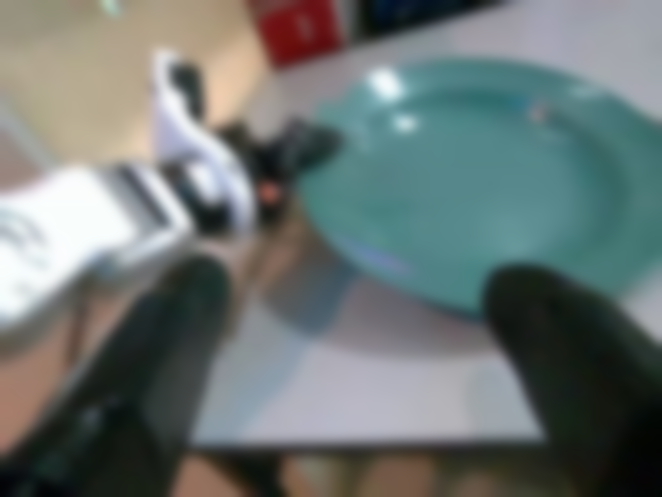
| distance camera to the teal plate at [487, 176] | 27.1 cm |
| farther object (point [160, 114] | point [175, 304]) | Point [160, 114] |
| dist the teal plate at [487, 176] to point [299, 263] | 13.9 cm |
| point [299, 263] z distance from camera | 29.5 cm |
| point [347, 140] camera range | 29.2 cm |
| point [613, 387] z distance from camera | 6.2 cm |
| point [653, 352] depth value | 6.3 cm |
